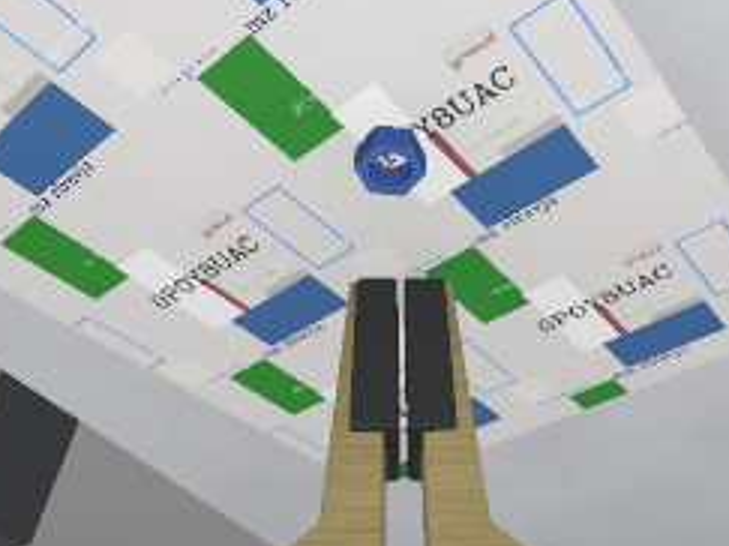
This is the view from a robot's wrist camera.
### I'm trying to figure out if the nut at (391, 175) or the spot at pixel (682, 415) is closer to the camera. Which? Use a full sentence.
Between the nut at (391, 175) and the spot at pixel (682, 415), the lens is nearest to the nut at (391, 175).

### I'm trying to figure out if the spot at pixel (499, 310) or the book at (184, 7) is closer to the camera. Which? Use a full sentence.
Between the spot at pixel (499, 310) and the book at (184, 7), the lens is nearest to the book at (184, 7).

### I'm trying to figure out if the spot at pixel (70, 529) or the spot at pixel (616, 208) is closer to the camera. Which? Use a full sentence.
Between the spot at pixel (70, 529) and the spot at pixel (616, 208), the lens is nearest to the spot at pixel (616, 208).

